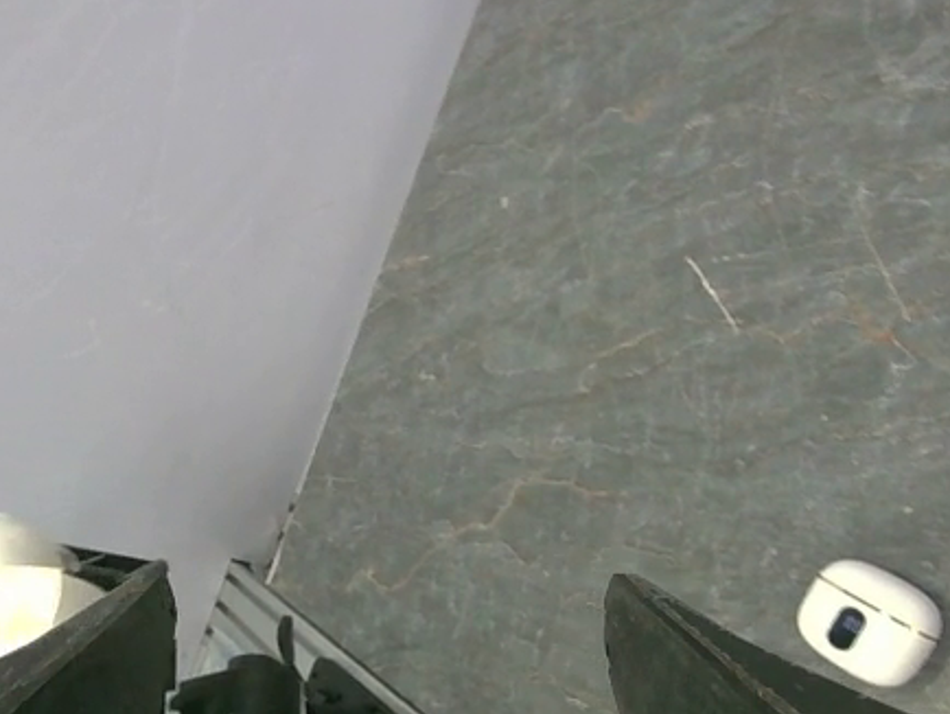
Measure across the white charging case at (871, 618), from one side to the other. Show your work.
Actual size ~ 4.5 cm
Edge pixels: (841, 669), (896, 577)
Size in the image = sqrt((896 - 841)**2 + (669 - 577)**2) = 107 px
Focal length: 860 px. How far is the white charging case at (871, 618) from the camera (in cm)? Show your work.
Depth = focal length * actual size / size in the image = 860 * 4.5 / 107 = 36.2 cm
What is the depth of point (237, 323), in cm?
81.5
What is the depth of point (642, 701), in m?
0.12
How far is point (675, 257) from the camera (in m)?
0.52
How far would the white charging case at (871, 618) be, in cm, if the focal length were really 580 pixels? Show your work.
Depth = focal length * actual size / size in the image = 580 * 4.5 / 107 = 24.4 cm
